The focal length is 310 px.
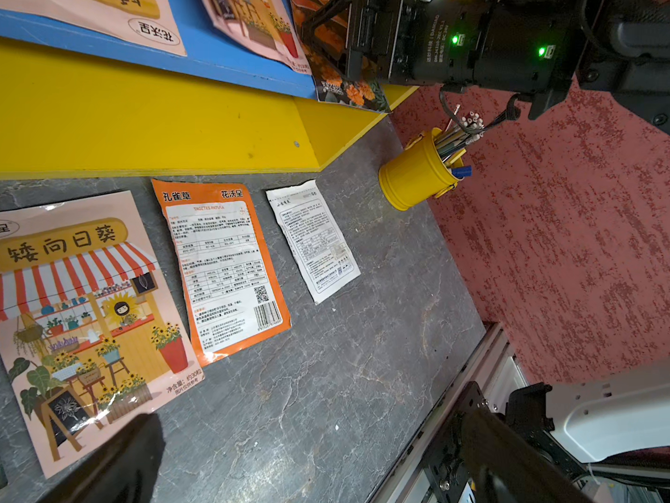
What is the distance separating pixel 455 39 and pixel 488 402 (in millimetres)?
530

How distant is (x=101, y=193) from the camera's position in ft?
0.861

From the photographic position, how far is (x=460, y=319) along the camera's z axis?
62.6 centimetres

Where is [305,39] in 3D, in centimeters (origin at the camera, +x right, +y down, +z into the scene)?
(-2.8, -18.5, 29.1)

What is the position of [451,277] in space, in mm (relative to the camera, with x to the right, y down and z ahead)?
(234, 48, 661)

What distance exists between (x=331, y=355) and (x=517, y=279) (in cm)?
49.7

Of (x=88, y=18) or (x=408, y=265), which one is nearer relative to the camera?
(x=88, y=18)

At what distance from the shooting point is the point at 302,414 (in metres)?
0.330

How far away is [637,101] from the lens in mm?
201

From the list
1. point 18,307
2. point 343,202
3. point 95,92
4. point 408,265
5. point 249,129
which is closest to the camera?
point 18,307

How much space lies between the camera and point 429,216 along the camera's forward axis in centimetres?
68.4

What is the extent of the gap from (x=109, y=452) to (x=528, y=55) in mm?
288

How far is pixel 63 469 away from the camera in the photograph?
0.195m

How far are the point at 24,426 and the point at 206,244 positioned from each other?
181mm

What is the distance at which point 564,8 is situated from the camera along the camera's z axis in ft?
0.683

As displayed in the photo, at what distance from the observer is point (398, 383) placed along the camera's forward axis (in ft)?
1.468

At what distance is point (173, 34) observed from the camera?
191mm

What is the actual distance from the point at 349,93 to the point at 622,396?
0.385m

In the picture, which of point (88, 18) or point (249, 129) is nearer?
point (88, 18)

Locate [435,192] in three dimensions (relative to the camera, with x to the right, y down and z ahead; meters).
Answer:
(0.172, -0.096, 0.561)

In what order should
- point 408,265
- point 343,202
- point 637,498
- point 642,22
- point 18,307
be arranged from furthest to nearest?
1. point 637,498
2. point 408,265
3. point 343,202
4. point 18,307
5. point 642,22

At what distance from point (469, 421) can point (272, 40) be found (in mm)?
282
